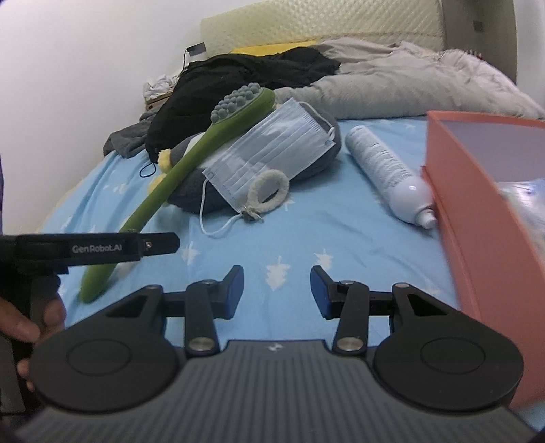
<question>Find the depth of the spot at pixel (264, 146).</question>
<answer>35.7 cm</answer>
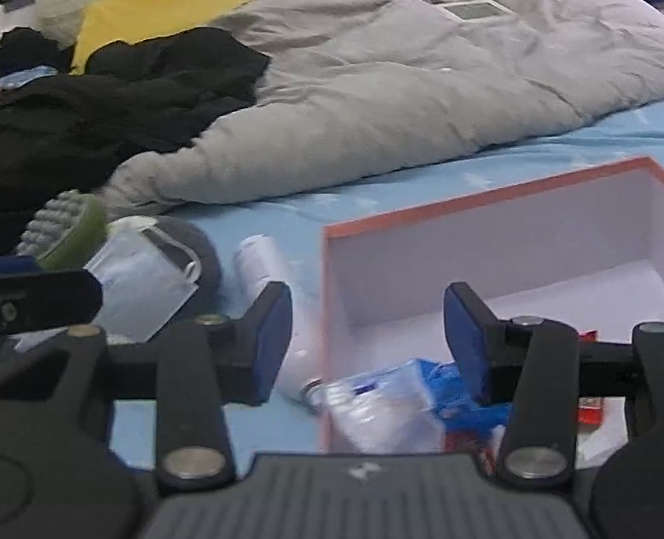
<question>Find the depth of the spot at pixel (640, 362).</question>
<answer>7.9 cm</answer>
